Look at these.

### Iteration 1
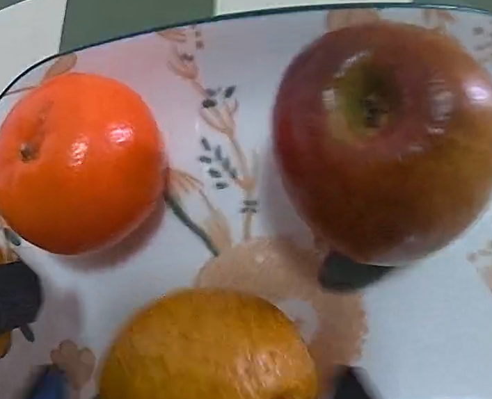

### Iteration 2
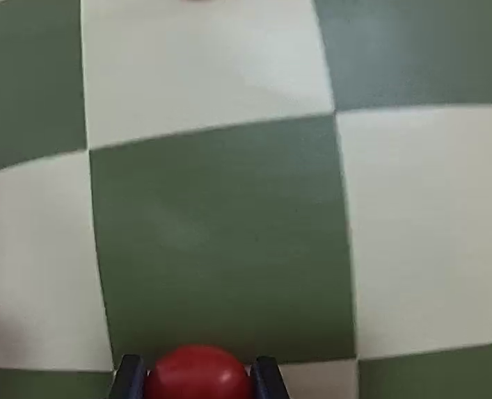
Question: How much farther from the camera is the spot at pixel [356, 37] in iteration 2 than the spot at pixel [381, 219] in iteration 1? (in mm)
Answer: 33mm

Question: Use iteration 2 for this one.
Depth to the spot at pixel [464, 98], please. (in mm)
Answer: 120mm

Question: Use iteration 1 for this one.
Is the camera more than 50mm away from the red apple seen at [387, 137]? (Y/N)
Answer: Y

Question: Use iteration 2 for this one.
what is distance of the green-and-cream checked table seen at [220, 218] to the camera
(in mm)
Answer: 127mm

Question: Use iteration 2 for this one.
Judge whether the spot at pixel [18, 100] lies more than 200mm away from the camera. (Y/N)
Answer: N

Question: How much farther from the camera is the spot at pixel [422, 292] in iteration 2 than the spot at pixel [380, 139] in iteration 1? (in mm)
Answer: 34mm

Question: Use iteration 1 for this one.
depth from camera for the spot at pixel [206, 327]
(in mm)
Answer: 87mm

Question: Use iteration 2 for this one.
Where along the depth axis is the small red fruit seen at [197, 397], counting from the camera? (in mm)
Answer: 101mm

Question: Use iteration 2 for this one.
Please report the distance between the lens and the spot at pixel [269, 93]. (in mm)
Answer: 127mm

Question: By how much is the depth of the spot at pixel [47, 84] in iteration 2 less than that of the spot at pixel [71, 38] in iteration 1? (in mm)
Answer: 47mm

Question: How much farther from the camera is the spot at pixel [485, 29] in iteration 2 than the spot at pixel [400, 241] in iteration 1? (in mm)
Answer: 25mm

